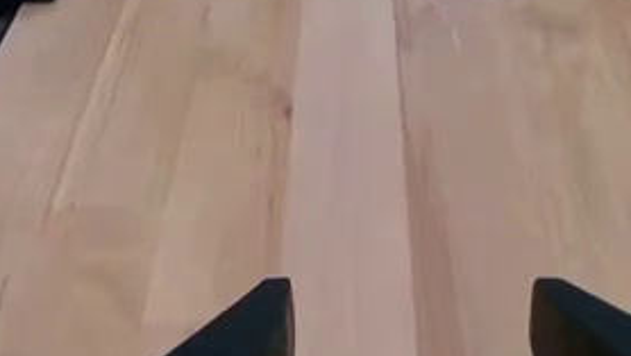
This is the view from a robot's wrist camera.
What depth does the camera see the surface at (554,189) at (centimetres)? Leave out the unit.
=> 26.8
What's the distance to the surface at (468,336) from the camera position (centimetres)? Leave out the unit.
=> 23.1
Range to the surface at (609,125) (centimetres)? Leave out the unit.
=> 28.7
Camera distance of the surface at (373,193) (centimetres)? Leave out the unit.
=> 27.6
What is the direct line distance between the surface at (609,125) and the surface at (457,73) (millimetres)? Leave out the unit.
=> 68
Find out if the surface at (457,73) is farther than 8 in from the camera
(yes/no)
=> Yes
